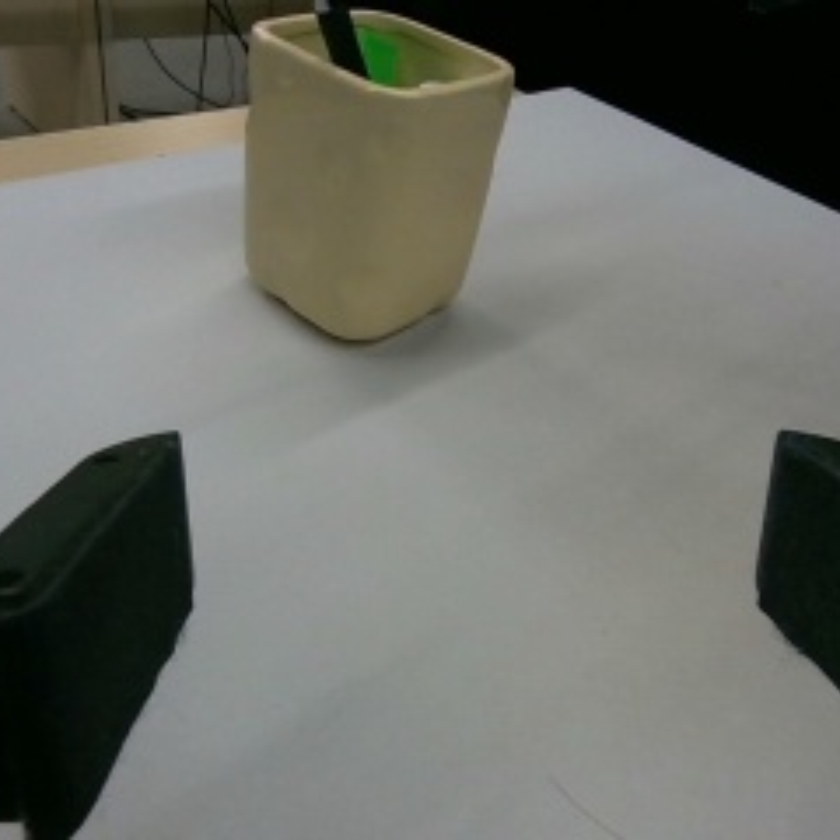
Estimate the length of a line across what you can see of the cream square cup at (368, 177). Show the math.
Physical size ≈ 9.9 cm
Edges: (245, 147), (482, 206)
Size in pixels = √((482 - 245)² + (206 - 147)²) = 244 px
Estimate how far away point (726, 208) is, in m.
0.526
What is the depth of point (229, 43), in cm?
193.7
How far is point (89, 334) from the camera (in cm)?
30.3
